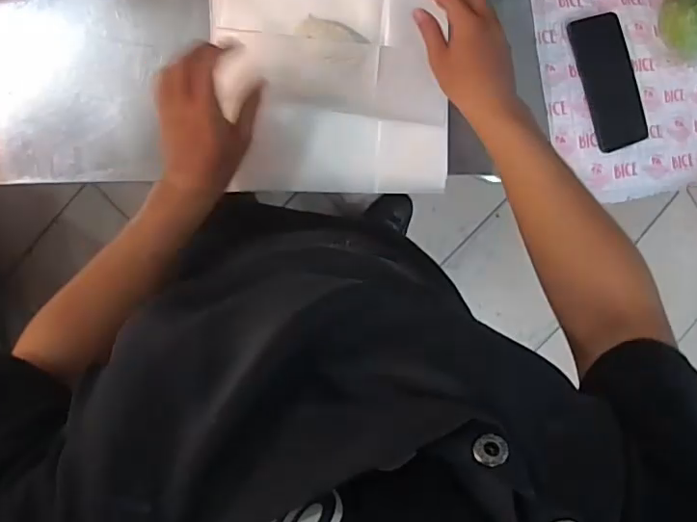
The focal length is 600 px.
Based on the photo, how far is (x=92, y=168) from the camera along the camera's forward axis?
0.616 metres

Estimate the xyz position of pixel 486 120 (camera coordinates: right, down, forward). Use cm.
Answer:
(12.6, -12.5, 51.8)

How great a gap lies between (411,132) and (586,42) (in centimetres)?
25.3

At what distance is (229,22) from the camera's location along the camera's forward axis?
1.926 ft

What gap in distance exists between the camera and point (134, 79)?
1.957 ft

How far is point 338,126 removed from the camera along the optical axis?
0.612 meters

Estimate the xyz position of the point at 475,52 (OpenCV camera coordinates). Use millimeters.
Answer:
(121, -191, 519)

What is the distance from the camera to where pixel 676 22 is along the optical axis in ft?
2.030

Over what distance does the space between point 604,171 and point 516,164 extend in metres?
0.248

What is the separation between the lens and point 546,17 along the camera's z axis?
0.630 m

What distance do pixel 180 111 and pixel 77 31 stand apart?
0.215 m

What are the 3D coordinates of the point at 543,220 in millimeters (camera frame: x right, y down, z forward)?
(163, -32, 478)

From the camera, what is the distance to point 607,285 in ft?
1.373

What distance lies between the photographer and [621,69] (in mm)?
652

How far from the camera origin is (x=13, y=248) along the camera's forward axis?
4.610ft
